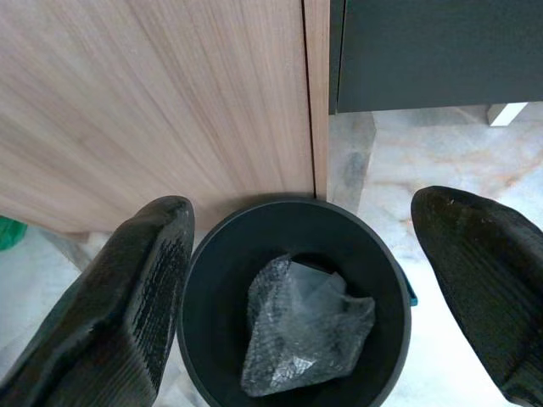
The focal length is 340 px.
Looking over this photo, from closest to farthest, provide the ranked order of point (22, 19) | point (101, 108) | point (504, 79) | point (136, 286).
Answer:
point (136, 286) < point (22, 19) < point (101, 108) < point (504, 79)

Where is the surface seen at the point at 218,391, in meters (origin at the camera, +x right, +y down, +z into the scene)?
(-0.069, 0.252, 0.443)

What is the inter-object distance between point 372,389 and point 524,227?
0.424 meters

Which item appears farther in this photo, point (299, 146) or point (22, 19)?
point (299, 146)

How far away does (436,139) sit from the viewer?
781 mm

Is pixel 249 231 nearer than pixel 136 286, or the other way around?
pixel 136 286

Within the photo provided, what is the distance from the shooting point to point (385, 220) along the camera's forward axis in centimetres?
73.5

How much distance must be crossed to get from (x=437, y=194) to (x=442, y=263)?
1.8 centimetres

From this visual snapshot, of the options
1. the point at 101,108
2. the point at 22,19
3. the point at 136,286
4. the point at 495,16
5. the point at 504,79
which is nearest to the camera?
the point at 136,286

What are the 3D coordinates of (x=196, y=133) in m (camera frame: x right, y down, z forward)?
(-0.068, -0.060, 0.311)

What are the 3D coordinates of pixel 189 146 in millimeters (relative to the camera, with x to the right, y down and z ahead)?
(-80, -52, 335)

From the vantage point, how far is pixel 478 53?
420 mm

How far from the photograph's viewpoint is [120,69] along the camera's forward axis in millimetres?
233

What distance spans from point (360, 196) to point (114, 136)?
564mm

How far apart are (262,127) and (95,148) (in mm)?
173

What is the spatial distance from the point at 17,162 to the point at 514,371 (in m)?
0.456

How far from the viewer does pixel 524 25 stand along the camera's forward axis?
0.379m

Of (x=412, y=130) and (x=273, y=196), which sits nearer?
(x=273, y=196)

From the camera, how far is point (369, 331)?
19.57 inches

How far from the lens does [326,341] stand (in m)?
0.530

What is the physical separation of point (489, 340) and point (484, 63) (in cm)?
47.7

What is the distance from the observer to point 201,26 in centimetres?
20.1

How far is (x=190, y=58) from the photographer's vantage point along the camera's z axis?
224mm
